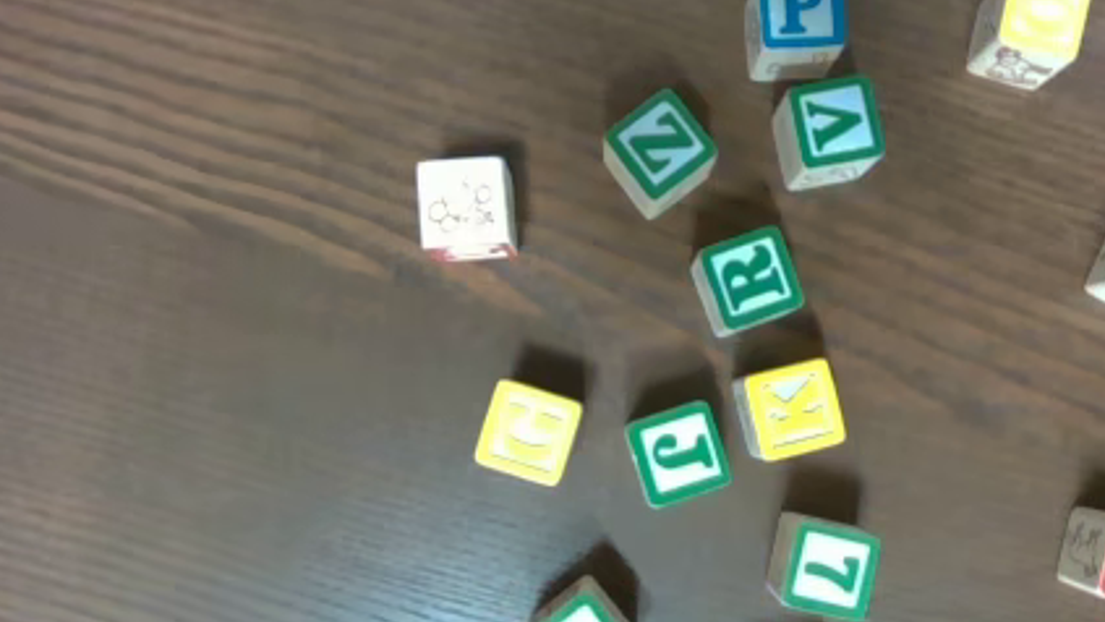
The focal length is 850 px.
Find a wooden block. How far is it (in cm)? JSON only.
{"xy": [795, 6], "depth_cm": 29.6}
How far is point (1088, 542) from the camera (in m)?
0.310
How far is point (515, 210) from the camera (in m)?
0.321
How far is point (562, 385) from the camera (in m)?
0.320
